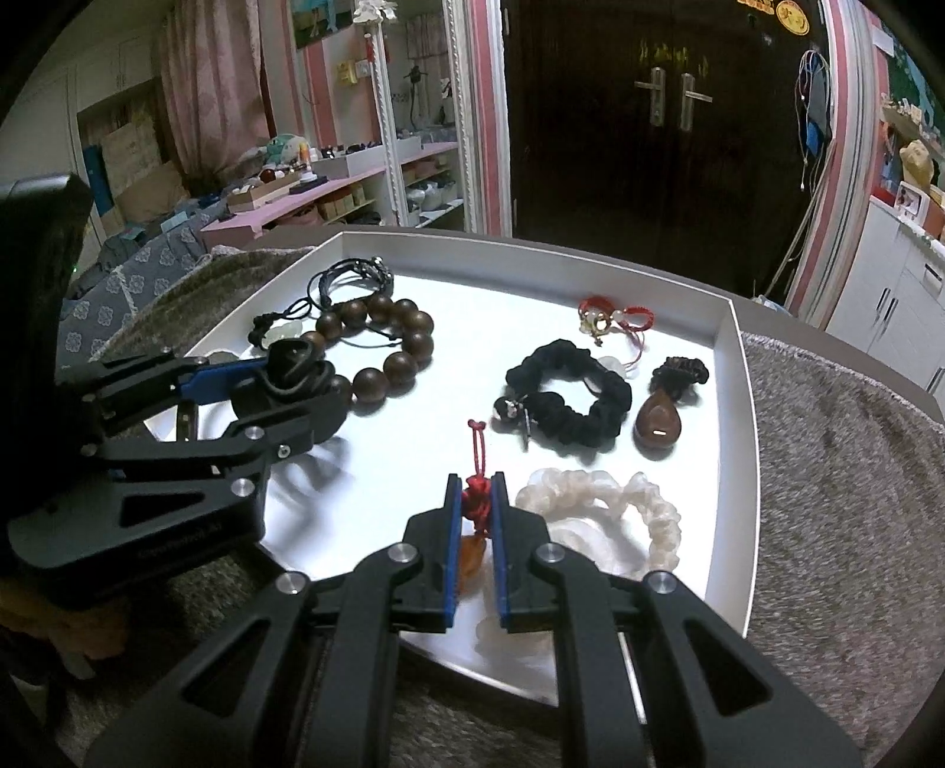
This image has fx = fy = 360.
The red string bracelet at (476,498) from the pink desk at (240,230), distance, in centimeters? 130.5 centimeters
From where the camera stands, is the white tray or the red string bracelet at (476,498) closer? The red string bracelet
